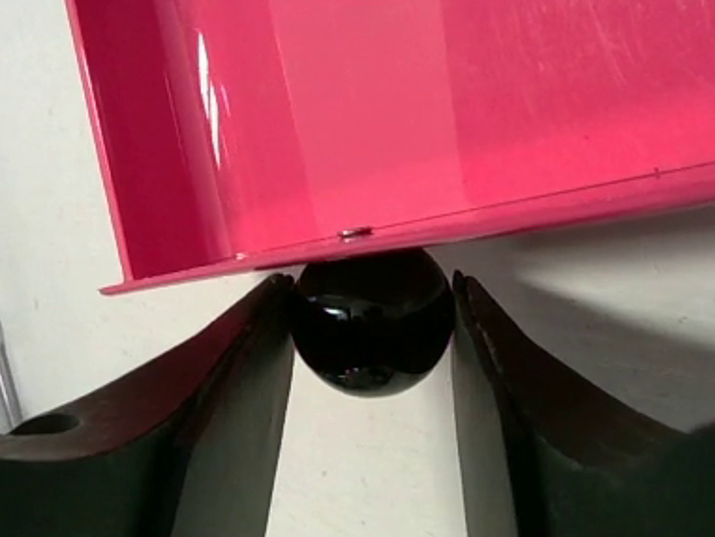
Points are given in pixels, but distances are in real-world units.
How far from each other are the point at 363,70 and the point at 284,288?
0.05 metres

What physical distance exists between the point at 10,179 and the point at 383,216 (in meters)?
0.33

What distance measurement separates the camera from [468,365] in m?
0.12

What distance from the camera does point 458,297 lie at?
0.14 meters

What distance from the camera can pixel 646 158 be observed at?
11.5 centimetres

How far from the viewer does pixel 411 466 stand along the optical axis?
185 millimetres

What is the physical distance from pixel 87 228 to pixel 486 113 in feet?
0.82

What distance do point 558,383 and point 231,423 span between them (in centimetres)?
4.3

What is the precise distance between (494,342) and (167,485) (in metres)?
0.05

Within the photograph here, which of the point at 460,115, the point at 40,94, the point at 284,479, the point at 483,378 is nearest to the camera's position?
the point at 483,378

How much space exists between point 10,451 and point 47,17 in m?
0.32

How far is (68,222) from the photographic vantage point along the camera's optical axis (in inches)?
14.14

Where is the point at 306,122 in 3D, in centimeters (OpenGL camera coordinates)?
(-1.2, 3.5, -17.8)

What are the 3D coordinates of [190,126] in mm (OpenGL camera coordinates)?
(-46, 39, -204)

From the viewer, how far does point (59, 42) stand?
1.087 ft

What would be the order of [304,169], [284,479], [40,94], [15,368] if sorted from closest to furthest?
1. [304,169]
2. [284,479]
3. [40,94]
4. [15,368]

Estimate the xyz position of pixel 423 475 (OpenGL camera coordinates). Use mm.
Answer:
(16, -50, -183)

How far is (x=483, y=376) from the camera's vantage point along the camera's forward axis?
10.1 cm

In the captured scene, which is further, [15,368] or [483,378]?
[15,368]

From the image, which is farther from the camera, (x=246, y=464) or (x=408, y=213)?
(x=408, y=213)

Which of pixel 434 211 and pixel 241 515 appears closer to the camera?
pixel 241 515

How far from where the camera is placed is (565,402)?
3.37 inches

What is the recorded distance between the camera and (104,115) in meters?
0.19
